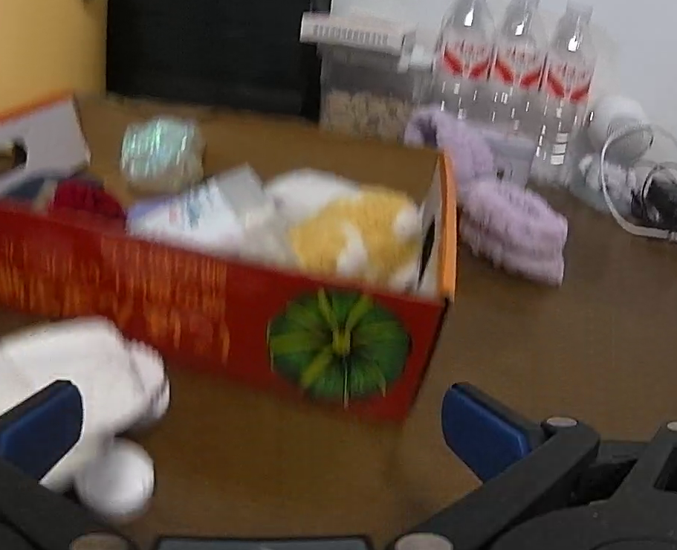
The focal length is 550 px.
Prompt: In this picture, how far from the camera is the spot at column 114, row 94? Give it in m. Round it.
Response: 0.60

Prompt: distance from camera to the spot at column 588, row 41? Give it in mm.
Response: 564

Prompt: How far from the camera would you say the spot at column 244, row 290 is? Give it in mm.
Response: 225

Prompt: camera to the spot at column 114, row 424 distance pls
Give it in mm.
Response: 190

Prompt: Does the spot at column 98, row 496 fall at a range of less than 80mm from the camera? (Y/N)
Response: N

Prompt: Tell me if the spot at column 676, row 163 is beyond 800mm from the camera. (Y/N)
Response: N

